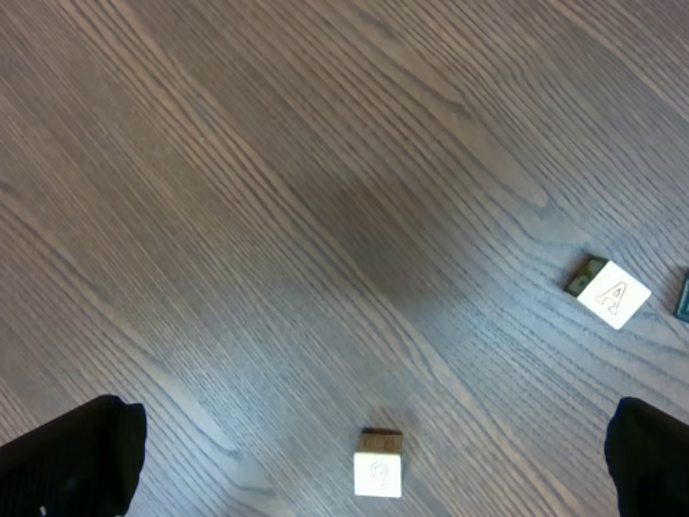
> Horizontally, relative to the small pale cube at 376,458, is the stray cube at 606,289 left or right in the picture?
Right.
> To be placed on the small pale cube at 376,458, does the stray cube at 606,289 have to go down or up in the frame?
Down.
> Based on the image, is the stray cube at 606,289 more than 50mm across? Return a boolean.
False
